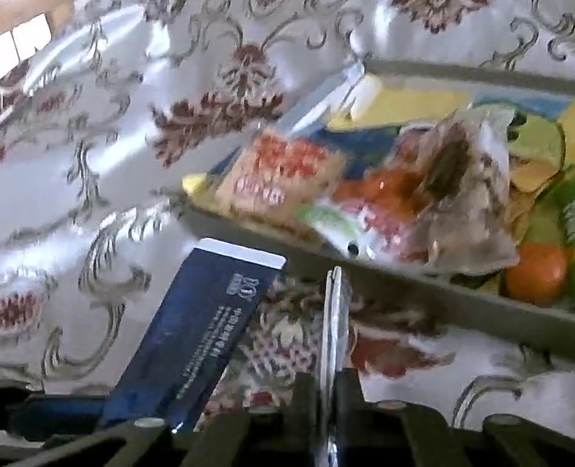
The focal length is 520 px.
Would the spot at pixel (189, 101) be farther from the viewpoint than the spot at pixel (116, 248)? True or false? true
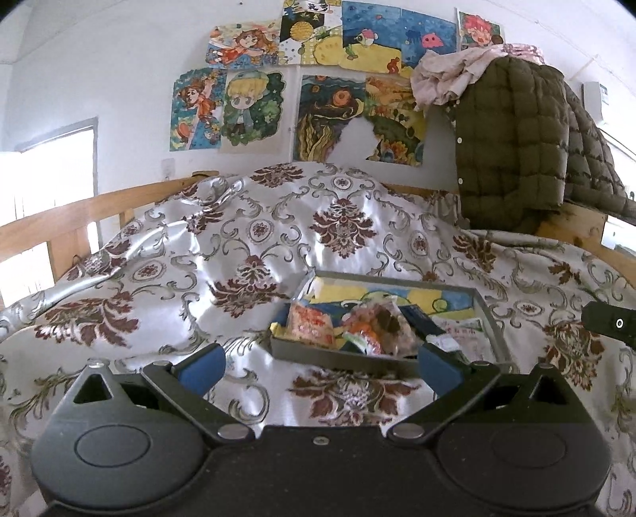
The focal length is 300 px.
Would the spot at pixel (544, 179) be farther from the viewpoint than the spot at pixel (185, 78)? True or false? false
